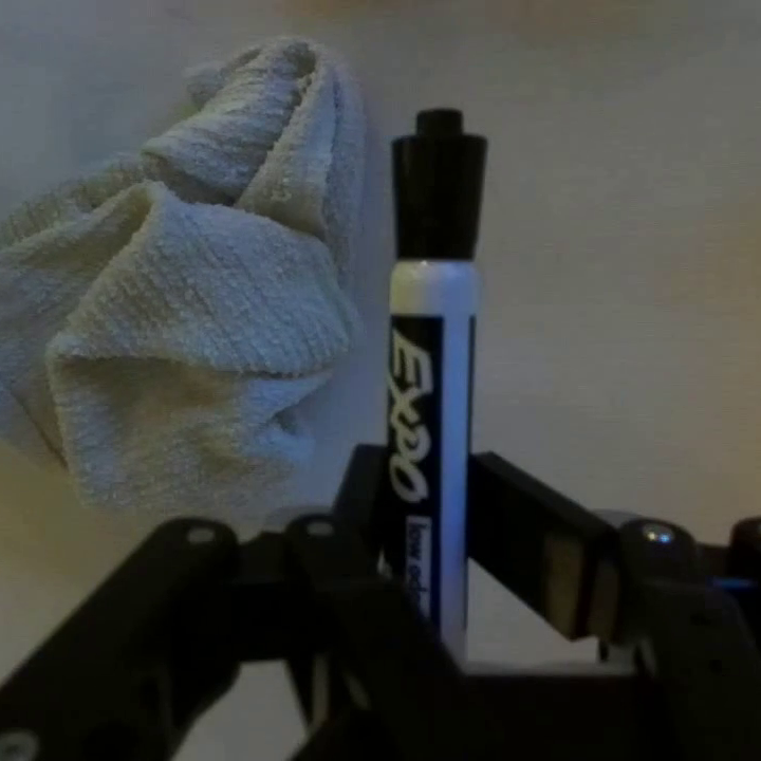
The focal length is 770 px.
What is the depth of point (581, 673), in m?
0.096
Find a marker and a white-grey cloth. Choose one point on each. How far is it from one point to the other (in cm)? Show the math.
Marker: pixel (439, 154), depth ~ 13.7 cm
White-grey cloth: pixel (138, 336), depth ~ 24.9 cm
Difference across the image ~ 7.8 cm
Depth difference = 24.9 - 13.7 = 11.2 cm
Distance = sqrt(difference across the image**2 + depth difference**2) = sqrt(7.8**2 + 11.2**2) = 13.6 cm
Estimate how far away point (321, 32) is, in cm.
26.6
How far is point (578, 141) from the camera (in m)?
0.259
